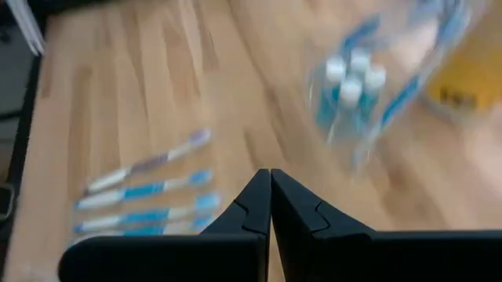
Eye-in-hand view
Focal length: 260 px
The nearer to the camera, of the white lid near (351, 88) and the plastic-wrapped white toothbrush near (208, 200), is the white lid.
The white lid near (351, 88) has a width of two centimetres.
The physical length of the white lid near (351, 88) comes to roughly three centimetres.
